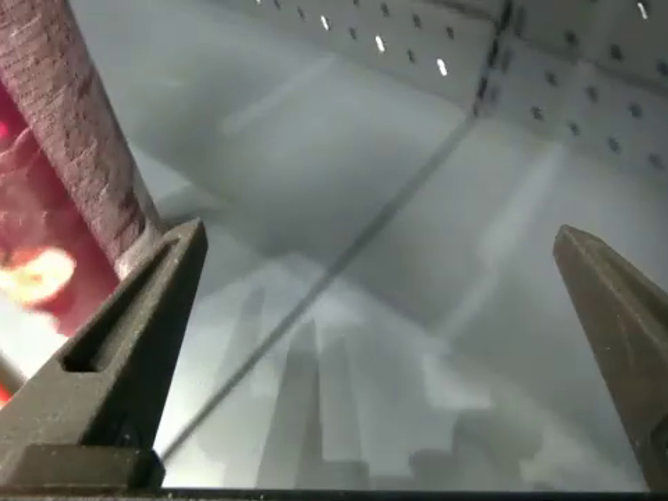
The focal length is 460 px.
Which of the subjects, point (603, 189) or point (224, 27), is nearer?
point (603, 189)

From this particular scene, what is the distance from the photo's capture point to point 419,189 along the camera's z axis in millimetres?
287

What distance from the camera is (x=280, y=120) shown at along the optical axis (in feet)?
1.073

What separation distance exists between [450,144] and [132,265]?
224 mm

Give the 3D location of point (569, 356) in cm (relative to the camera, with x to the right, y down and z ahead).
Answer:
(11.3, 5.1, 21.3)

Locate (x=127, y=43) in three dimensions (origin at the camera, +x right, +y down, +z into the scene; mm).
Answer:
(-175, -175, 390)

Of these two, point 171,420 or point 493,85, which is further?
point 493,85

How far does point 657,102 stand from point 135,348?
30.1 centimetres

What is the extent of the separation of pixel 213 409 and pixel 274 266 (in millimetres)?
79

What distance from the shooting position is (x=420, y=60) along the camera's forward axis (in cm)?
32.9

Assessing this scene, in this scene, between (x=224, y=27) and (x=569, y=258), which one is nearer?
(x=569, y=258)

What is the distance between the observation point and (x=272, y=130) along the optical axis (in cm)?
32.0

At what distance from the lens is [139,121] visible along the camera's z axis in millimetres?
322

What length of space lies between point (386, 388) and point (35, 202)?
149mm

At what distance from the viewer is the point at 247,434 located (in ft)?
0.610

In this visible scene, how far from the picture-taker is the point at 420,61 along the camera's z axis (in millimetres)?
330

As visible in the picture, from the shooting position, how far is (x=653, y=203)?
0.922 ft
